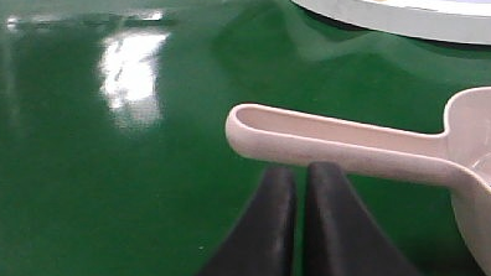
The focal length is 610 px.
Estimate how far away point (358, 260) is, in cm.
8.9
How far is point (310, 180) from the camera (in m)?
0.128
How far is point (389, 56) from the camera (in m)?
0.610
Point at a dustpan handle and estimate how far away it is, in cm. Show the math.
Location: (265, 134)
Edges: (226, 126), (457, 165)
Size in pixels = sqrt((457 - 226)^2 + (165 - 126)^2) = 234 px
Physical size ≈ 11.8 cm
Distance = focal length * physical size / size in pixels = 610 * 11.8 / 234 = 30.8 cm
